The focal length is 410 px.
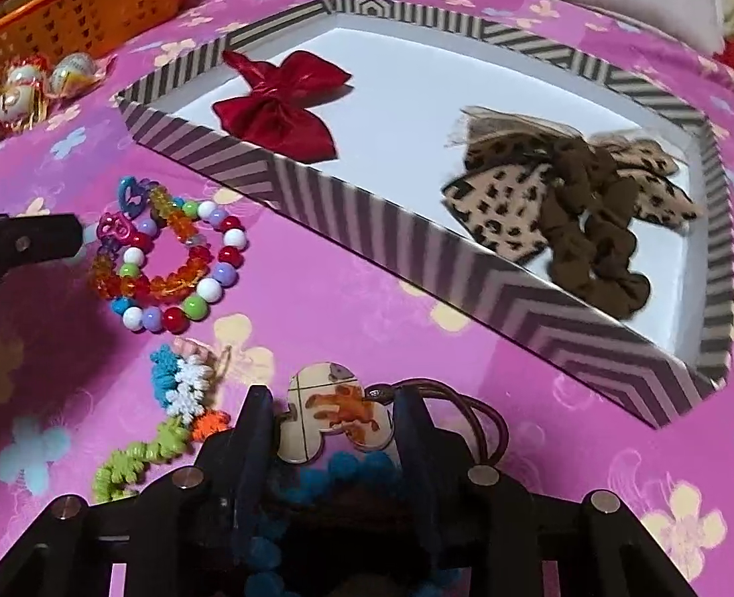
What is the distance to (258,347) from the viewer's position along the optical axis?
14.4 cm

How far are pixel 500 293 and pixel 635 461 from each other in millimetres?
79

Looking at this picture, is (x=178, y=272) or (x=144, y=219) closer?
(x=178, y=272)

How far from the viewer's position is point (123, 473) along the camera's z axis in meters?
0.109

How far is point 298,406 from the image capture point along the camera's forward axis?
12.4 cm

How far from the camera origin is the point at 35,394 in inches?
5.06

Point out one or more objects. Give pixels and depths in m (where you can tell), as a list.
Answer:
- striped box [289, 180]: 0.154 m
- blue bead bracelet [316, 489]
- leopard-print scrunchie [557, 200]: 0.154 m
- red bow [285, 106]: 0.207 m
- wooden charm [336, 408]: 0.123 m

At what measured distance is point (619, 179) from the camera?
0.155 metres

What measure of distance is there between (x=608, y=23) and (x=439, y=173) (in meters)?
0.465

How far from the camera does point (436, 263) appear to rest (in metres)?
0.137

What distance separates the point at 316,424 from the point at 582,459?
8.9cm

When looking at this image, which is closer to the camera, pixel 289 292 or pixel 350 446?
pixel 350 446

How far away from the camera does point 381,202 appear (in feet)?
0.428

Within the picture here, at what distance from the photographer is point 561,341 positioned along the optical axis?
0.407ft

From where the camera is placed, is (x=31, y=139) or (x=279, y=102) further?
(x=31, y=139)

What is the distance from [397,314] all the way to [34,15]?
1.602 feet

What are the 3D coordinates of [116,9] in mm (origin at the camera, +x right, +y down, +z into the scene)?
(-305, -370, 356)

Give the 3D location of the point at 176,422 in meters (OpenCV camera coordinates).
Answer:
(-0.061, 0.041, 0.120)
